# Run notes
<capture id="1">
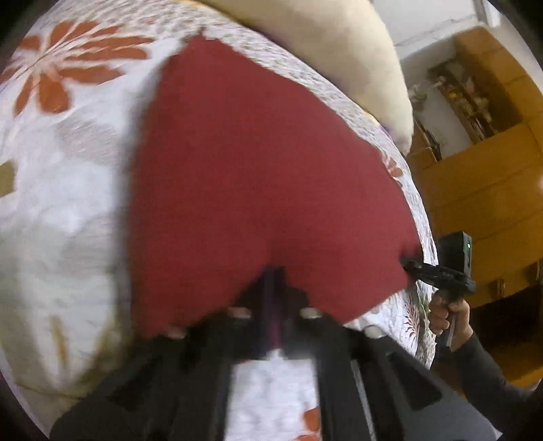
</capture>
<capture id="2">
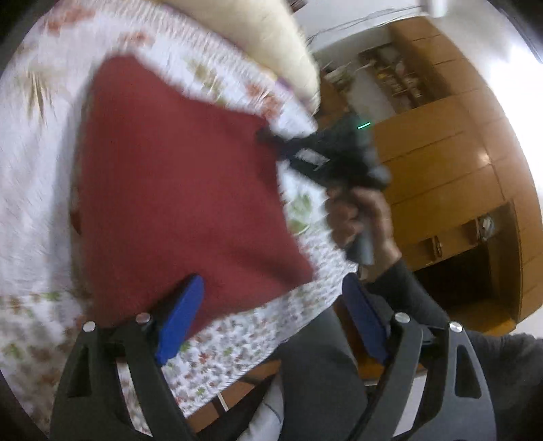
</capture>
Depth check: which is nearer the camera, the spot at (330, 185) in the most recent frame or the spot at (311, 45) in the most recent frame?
The spot at (330, 185) in the most recent frame
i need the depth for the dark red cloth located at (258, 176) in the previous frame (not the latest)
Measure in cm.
14.2 centimeters
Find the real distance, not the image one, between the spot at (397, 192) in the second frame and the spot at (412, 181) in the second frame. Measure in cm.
17.5 centimeters
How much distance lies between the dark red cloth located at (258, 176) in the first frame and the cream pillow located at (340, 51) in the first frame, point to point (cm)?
45.3 centimeters
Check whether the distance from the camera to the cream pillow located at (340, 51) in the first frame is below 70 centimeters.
Yes
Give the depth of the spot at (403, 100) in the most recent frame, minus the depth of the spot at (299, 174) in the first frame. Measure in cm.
155.0 centimeters
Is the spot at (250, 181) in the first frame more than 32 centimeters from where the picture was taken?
No
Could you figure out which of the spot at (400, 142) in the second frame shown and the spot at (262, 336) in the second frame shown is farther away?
The spot at (400, 142) in the second frame shown
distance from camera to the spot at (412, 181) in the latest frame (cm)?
144.6 centimeters
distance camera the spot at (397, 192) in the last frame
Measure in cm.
152.2 centimeters
